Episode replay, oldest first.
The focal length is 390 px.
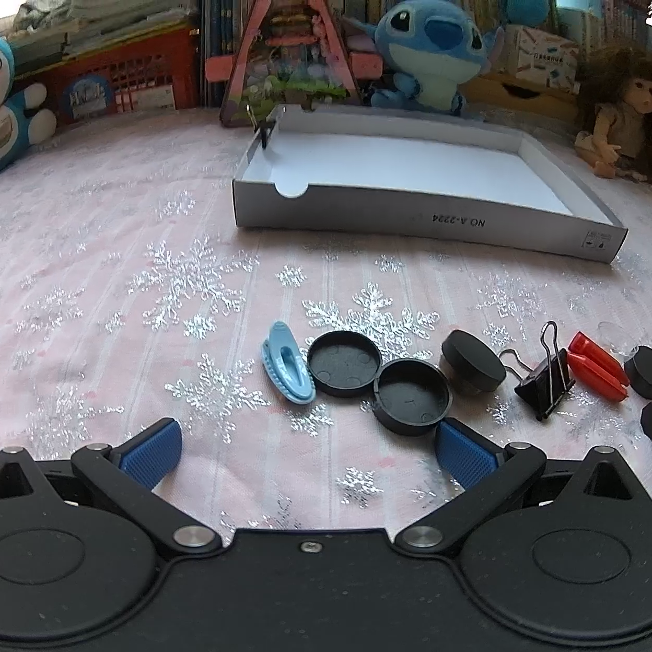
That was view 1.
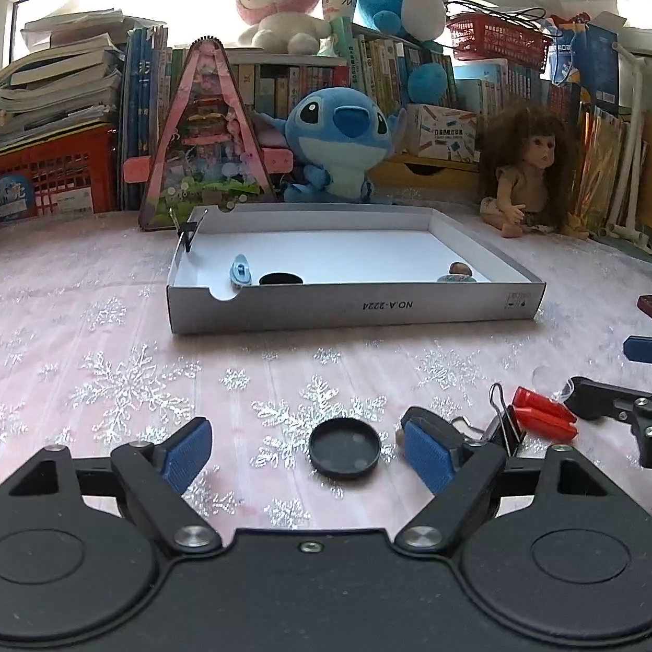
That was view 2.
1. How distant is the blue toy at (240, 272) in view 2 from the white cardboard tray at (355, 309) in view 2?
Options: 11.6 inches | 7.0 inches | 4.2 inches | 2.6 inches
4.2 inches
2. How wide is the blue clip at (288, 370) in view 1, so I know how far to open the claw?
0.7 inches
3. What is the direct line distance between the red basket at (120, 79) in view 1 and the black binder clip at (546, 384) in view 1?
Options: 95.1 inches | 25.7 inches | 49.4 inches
25.7 inches
